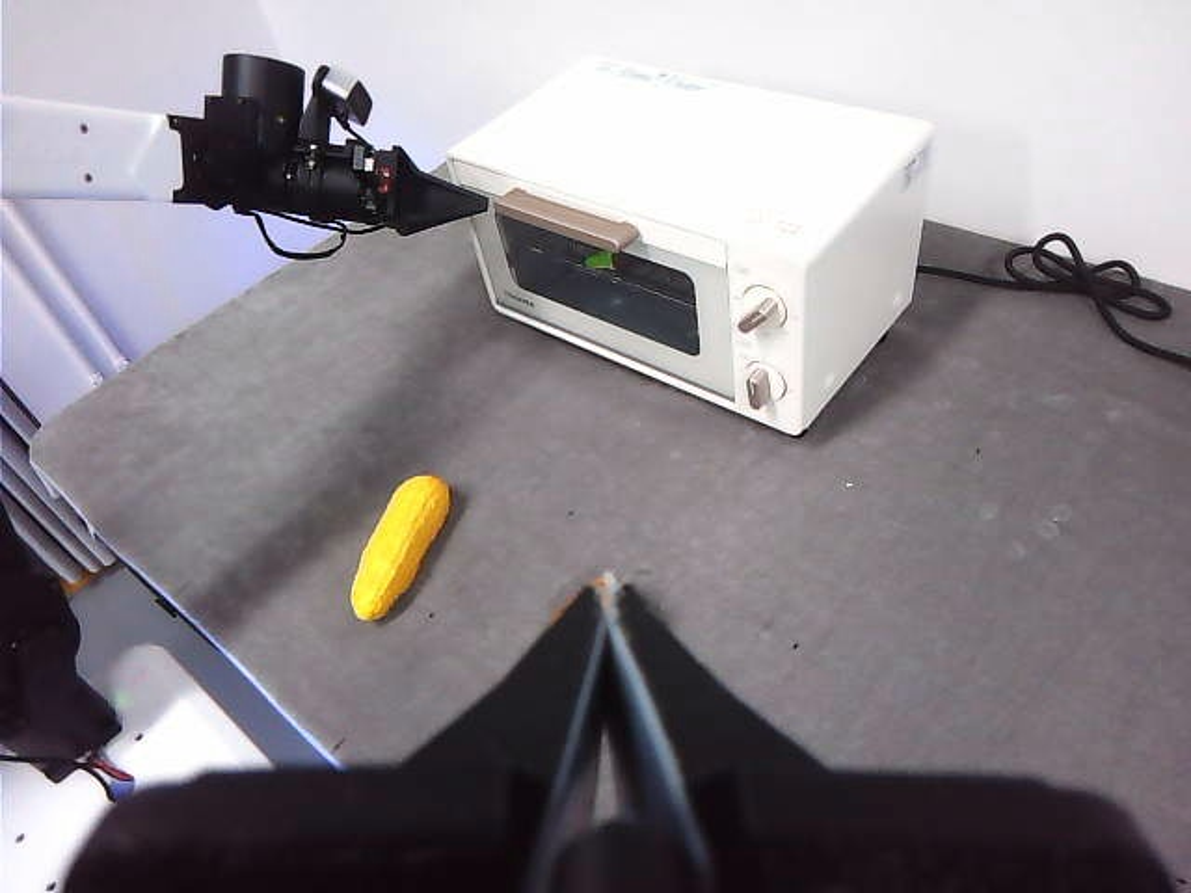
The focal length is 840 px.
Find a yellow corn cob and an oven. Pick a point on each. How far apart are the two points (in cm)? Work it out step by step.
Yellow corn cob: at (402, 544), depth ≈ 66.2 cm
Oven: at (724, 186), depth ≈ 63.7 cm
Gap in the image plane ≈ 37.1 cm
Depth gap = 66.2 - 63.7 = 2.5 cm
Distance = √(gap in the image plane² + depth gap²) = √(37.1² + 2.5²) = 37.2 cm
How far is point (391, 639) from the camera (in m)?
0.647
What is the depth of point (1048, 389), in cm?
72.4
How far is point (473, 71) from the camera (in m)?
1.194
